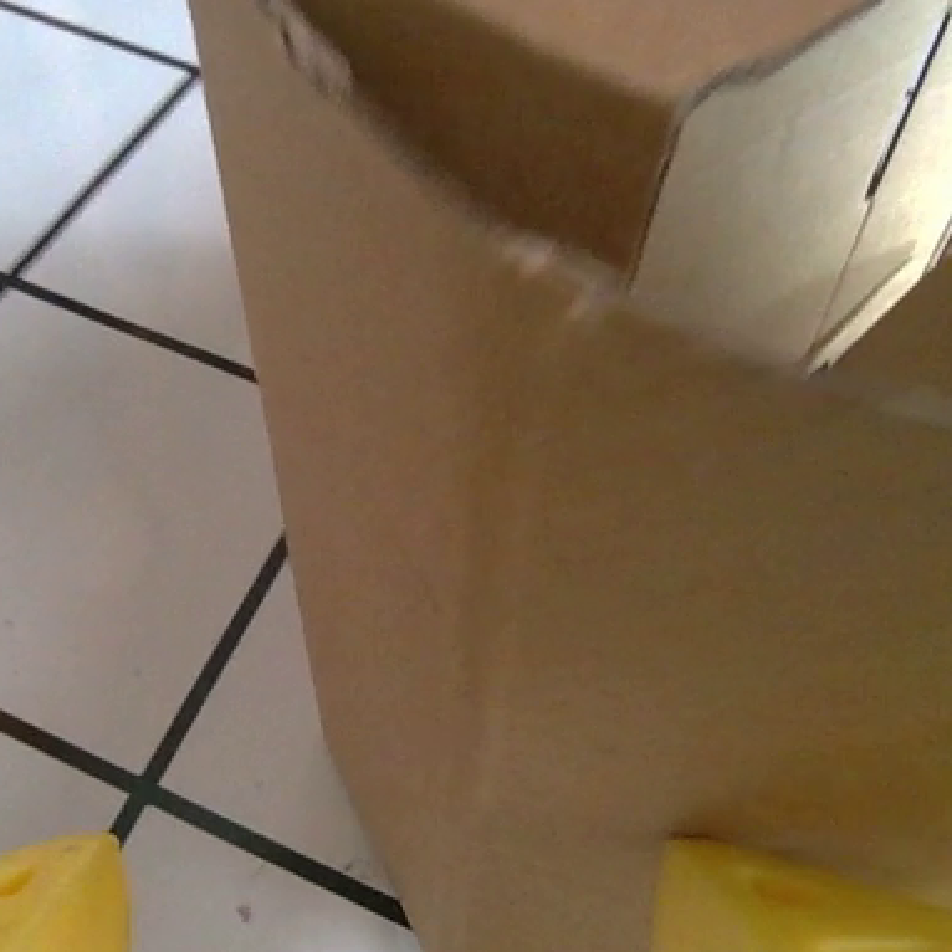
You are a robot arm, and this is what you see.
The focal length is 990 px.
Q: lateral offset of the cardboard @ column 654, row 605 from the end effector's fingertips. Tell me briefly.
From here, 1.8 cm to the right.

